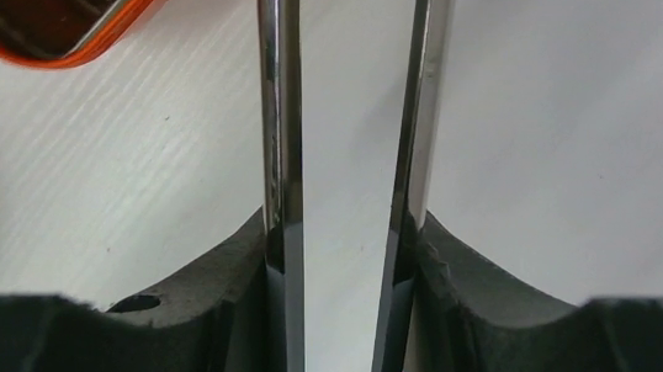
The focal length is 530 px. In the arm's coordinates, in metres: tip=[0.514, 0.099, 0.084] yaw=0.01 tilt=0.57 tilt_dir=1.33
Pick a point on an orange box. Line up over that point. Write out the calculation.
Orange box: at (54, 54)
Going straight down, the gripper lands at: (315, 124)
Error right in the image ≈ -0.078 m
Error up in the image ≈ 0.039 m
Image right, in the arm's axes = (cos(yaw), sin(yaw)) = (cos(0.01), sin(0.01)) = (1.000, 0.010)
Image up, in the arm's axes = (-sin(yaw), cos(yaw)) = (-0.010, 1.000)
Move = error right * image right + error up * image up = -0.078 * (1.000, 0.010) + 0.039 * (-0.010, 1.000) = (-0.078, 0.038) m
New position = tip + move = (0.514, 0.099) + (-0.078, 0.038) = (0.436, 0.137) m
Distance to move = sqrt((-0.078)^2 + 0.038^2) = 0.087 m
Lined up before the move (within 0.02 m)? 0.087 >= 0.02, so no
